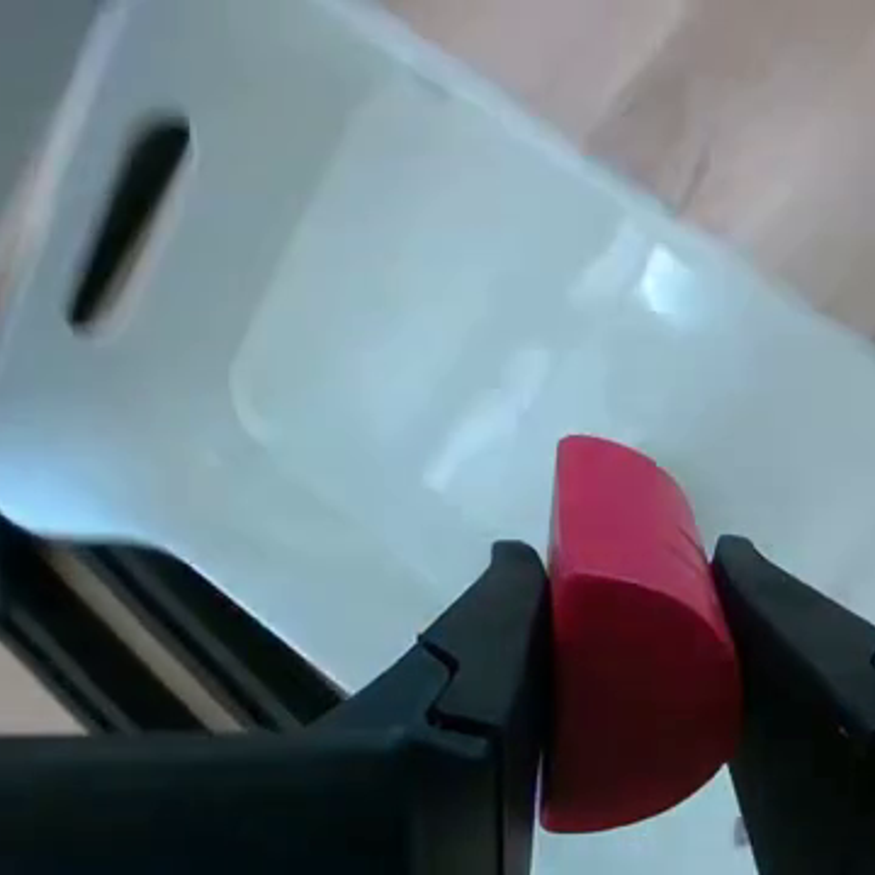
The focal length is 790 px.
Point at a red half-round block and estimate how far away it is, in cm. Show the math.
Pixel: (645, 701)
Edges: (554, 633), (729, 640)
Size in the image = sqrt((729 - 554)^2 + (640 - 633)^2) = 175 px
Actual size ≈ 1.8 cm
Depth = focal length * actual size / size in the image = 790 * 1.8 / 175 = 8.1 cm
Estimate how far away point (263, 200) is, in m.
0.212
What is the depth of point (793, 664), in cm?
7.1
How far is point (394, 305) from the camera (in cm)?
23.3
